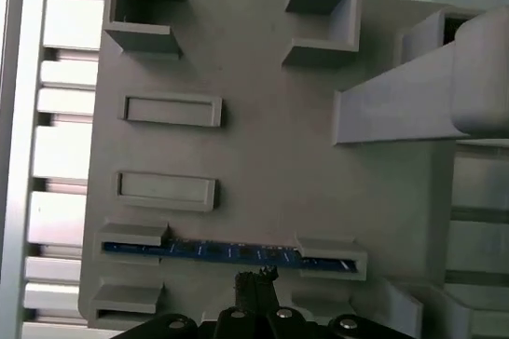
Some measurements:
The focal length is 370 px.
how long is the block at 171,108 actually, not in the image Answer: I'd put the block at 171,108 at 5.6 cm.
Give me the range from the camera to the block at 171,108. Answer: 20.9 cm from the camera.
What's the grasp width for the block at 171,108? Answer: About 1.7 cm across.
